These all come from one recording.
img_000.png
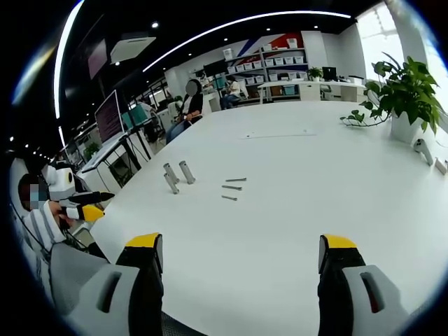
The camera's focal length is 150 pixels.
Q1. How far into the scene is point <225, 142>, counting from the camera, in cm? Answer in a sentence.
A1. Along the camera's viewing axis, point <225, 142> is 57.1cm out.

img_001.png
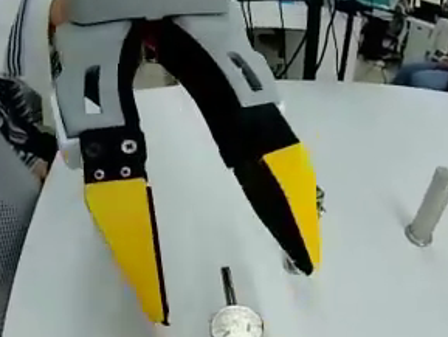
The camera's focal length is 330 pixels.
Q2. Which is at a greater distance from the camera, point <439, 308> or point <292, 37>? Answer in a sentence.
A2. In this photo, of point <439, 308> and point <292, 37>, the more distant one is point <292, 37>.

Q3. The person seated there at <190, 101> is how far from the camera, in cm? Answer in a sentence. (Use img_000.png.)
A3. Looking through the camera, the person seated there at <190, 101> is about 213.3cm away.

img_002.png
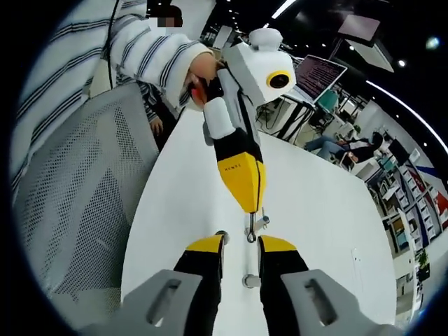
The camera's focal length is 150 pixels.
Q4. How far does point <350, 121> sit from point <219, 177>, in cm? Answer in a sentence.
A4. The distance of point <219, 177> from point <350, 121> is about 598.8cm.

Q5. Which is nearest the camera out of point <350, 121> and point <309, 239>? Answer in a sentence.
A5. When point <350, 121> and point <309, 239> are compared by distance to the camera, the closer is point <309, 239>.

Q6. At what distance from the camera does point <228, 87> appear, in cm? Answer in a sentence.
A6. The depth at point <228, 87> is 11.5cm.

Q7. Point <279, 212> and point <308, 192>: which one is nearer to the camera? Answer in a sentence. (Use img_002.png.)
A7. Out of point <279, 212> and point <308, 192>, closest to the camera is point <279, 212>.

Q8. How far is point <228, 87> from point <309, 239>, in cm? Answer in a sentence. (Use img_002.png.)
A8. The vector from point <228, 87> to point <309, 239> has a length of 34.6cm.

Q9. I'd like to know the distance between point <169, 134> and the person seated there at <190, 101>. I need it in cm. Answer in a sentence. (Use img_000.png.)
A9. The straight-line distance between point <169, 134> and the person seated there at <190, 101> is 63.2cm.

